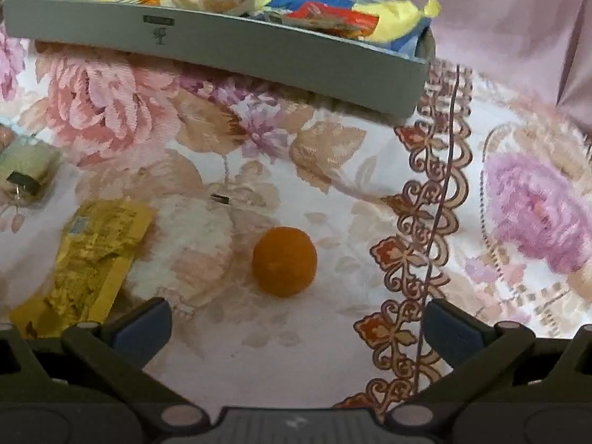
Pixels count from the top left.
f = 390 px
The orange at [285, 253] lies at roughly 20.1 cm from the camera.
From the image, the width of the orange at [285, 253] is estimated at 3.4 cm.
